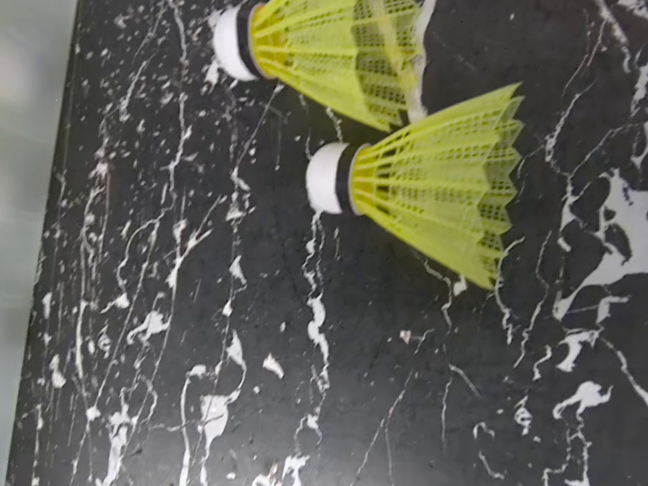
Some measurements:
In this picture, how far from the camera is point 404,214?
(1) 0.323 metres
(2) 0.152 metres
(2) 0.152 metres
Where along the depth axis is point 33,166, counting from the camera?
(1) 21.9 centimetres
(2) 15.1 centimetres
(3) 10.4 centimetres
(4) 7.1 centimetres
(1) 21.9 centimetres
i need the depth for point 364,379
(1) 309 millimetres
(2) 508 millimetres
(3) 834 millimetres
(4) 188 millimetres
(4) 188 millimetres
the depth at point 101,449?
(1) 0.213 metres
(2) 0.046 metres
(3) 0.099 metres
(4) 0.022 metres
(1) 0.213 metres
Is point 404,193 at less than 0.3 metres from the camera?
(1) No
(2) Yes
(2) Yes
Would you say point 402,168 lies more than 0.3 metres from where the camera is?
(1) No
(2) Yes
(1) No
